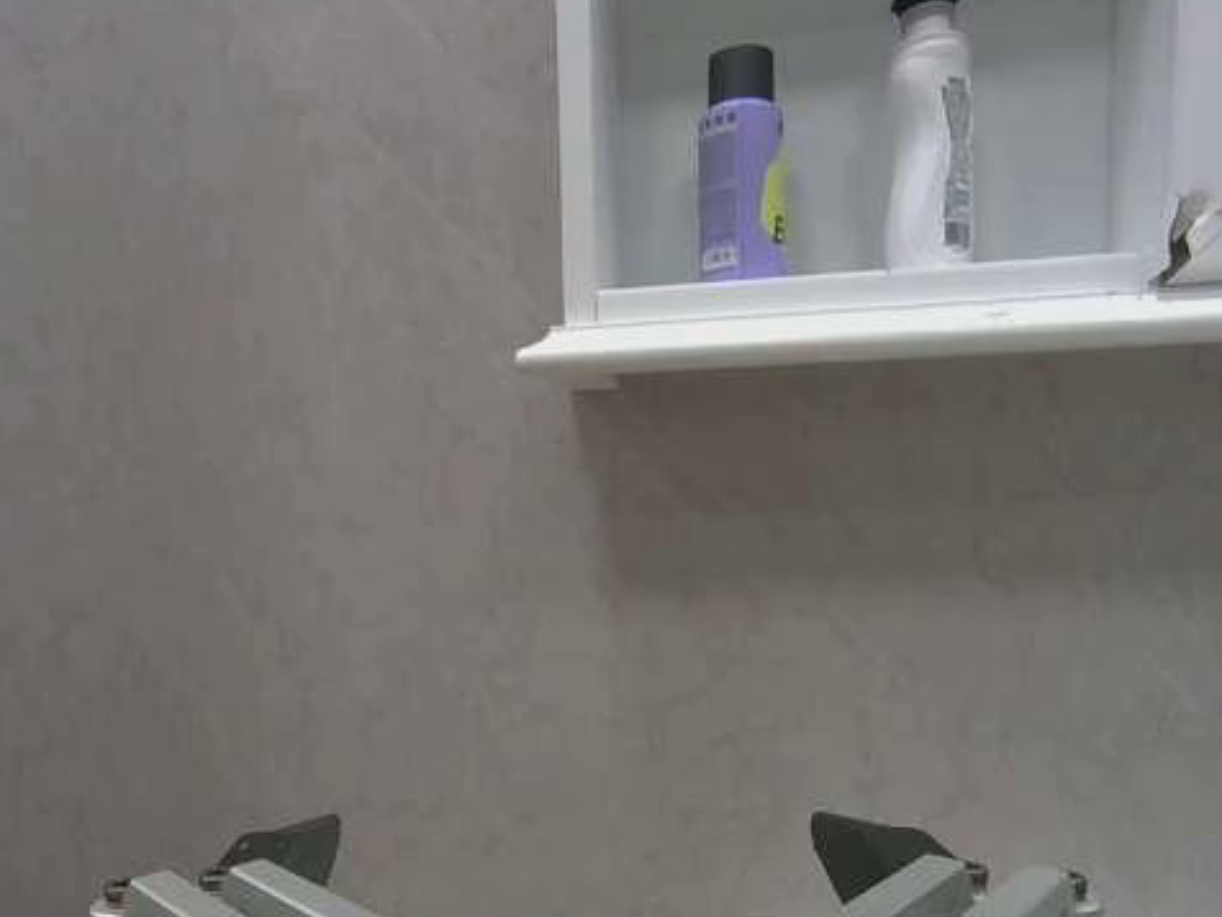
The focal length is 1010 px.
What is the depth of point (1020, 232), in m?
0.494
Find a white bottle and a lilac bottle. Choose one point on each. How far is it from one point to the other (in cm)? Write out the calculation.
White bottle: at (930, 132), depth ≈ 43.2 cm
Lilac bottle: at (745, 165), depth ≈ 44.6 cm
Difference across the image ≈ 7.7 cm
Depth difference = 44.6 − 43.2 = 1.4 cm
Total distance = √(difference across the image² + depth difference²) = √(7.7² + 1.4²) = 7.8 cm
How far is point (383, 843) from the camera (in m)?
0.675
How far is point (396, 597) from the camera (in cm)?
61.2
